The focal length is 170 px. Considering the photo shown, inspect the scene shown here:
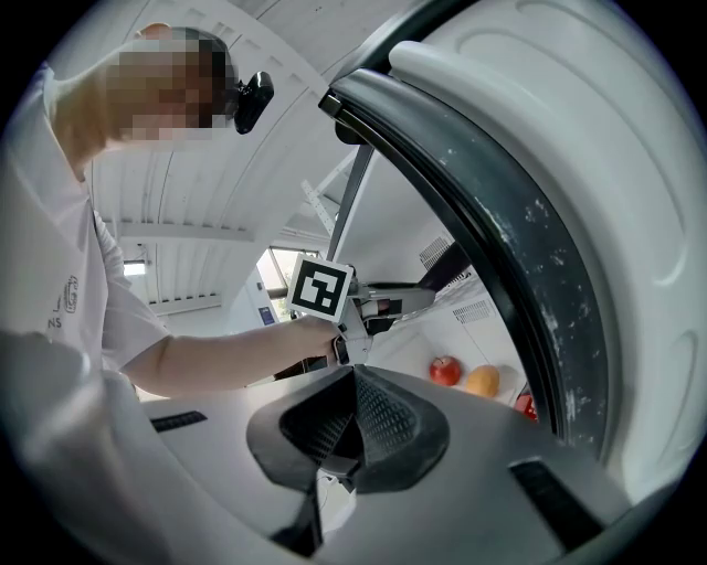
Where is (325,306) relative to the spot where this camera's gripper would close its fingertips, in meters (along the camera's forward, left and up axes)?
(0.073, 0.026, 0.027)

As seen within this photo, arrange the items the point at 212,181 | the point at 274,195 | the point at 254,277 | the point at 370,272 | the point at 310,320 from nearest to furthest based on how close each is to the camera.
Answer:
the point at 310,320
the point at 370,272
the point at 212,181
the point at 274,195
the point at 254,277

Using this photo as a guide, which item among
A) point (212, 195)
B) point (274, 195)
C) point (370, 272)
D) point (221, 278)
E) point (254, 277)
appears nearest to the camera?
point (370, 272)

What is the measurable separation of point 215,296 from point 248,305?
721mm

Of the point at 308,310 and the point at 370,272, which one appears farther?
the point at 370,272

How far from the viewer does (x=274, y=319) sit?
145.38 inches

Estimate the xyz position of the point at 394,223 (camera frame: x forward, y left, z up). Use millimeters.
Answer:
(266, -66, 99)

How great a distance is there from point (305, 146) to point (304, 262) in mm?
1907

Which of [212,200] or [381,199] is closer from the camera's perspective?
[381,199]

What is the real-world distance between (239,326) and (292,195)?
272.7cm

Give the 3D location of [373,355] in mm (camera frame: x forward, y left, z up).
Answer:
(403, -48, -186)

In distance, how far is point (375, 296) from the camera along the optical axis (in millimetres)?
206

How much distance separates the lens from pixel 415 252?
0.388 meters

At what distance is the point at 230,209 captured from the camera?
156.3cm

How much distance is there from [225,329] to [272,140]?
3153 millimetres

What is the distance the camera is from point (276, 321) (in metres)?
3.705

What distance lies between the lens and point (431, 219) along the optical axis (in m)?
0.310

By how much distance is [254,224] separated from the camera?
196.9 cm

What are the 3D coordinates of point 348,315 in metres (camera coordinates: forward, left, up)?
(0.189, 0.008, -0.037)

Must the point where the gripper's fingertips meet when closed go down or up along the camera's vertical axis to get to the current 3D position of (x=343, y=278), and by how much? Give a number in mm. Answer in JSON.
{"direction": "up", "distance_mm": 58}

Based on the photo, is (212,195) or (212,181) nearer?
(212,181)

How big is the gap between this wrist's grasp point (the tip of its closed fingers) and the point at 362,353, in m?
0.123

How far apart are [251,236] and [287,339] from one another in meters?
2.366

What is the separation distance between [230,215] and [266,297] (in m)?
2.561

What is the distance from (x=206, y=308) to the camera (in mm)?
2522

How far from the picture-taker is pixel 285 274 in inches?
186.03

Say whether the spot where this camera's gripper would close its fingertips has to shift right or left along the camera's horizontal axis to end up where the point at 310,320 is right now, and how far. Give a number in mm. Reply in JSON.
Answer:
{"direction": "left", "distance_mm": 53}
